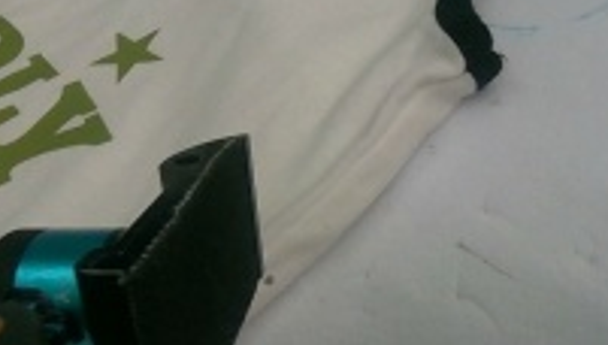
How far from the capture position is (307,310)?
0.426 ft

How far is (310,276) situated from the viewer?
0.14 m

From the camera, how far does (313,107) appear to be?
0.538 ft

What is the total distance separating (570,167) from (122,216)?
0.10 meters

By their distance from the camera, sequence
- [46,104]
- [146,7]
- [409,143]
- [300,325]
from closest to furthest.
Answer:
[300,325] → [409,143] → [46,104] → [146,7]

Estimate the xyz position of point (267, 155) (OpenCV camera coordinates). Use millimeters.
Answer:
(-7, -4, 155)

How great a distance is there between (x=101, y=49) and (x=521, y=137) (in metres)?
0.11

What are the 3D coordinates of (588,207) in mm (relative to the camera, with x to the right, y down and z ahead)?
(60, 7, 132)

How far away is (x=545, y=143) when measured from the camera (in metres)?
0.14

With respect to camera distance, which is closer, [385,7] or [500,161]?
[500,161]

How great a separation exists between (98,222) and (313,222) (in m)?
0.04

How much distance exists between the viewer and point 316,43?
0.18m

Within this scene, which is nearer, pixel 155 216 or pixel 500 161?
pixel 155 216

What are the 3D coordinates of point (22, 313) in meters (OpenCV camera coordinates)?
(-0.027, 0.014, 0.070)

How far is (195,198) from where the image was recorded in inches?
3.30

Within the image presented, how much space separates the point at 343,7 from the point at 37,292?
5.23 inches

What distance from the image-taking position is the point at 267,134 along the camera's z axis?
6.26 inches

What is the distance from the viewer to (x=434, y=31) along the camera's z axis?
0.18 m

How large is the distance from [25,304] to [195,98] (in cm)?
10.4

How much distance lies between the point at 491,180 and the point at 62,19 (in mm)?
131

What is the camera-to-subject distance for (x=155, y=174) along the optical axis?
6.05 inches

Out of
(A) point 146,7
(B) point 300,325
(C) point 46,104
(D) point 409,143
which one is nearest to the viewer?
(B) point 300,325

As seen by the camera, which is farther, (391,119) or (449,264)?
(391,119)
